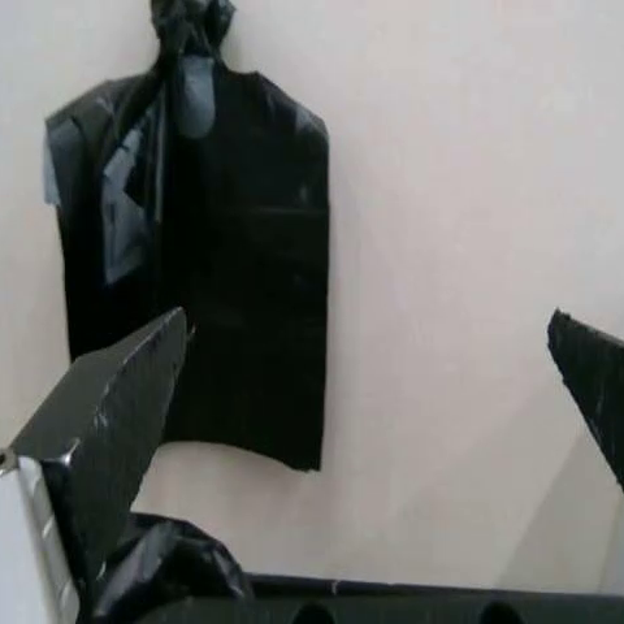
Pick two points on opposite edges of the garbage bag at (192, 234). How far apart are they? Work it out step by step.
Real span ≈ 26.7 cm
Edges: (61, 234), (328, 234)
Span in pixels = 328 - 61 = 267 px
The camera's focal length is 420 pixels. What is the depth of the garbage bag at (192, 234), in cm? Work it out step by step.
Distance from the camera = focal length × real span / span in pixels = 420 × 26.7 / 267 = 42.0 cm
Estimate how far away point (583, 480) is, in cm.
56.0
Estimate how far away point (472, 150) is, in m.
0.471
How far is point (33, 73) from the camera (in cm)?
47.2
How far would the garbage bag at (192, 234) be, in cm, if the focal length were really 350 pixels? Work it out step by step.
Distance from the camera = focal length × real span / span in pixels = 350 × 26.7 / 267 = 35.0 cm
